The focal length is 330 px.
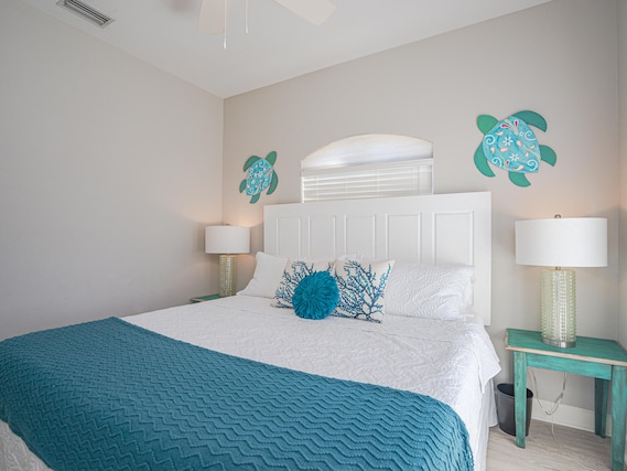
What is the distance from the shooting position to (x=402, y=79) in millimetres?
2699

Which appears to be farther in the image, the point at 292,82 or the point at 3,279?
the point at 292,82

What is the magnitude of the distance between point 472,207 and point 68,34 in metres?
3.23

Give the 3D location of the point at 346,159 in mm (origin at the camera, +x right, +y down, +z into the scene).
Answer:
(301, -692, 3035)

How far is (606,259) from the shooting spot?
1818 mm

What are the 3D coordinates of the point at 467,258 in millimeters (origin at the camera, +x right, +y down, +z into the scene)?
(1097, 164, 2368)

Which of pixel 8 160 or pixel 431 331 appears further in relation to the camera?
pixel 8 160

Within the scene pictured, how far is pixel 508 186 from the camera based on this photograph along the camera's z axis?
2292 millimetres

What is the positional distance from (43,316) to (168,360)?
1685mm

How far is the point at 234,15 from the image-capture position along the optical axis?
2358 mm

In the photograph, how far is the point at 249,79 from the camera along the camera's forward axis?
10.9 ft

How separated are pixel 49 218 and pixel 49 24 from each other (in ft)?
4.56

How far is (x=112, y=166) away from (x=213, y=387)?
7.96ft

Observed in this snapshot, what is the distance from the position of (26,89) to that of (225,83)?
5.40 feet

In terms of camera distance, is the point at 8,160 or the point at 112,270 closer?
the point at 8,160

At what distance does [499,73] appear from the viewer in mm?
2337

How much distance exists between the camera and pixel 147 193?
3.05 metres

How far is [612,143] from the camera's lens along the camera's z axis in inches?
79.5

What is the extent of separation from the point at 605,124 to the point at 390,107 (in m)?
1.41

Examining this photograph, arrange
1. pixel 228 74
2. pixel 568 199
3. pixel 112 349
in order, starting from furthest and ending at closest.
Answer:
pixel 228 74
pixel 568 199
pixel 112 349

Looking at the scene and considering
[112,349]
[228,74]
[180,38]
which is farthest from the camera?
[228,74]

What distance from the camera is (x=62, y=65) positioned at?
8.13 ft

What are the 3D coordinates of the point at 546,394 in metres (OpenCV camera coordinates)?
(1.52, 1.04, 2.18)
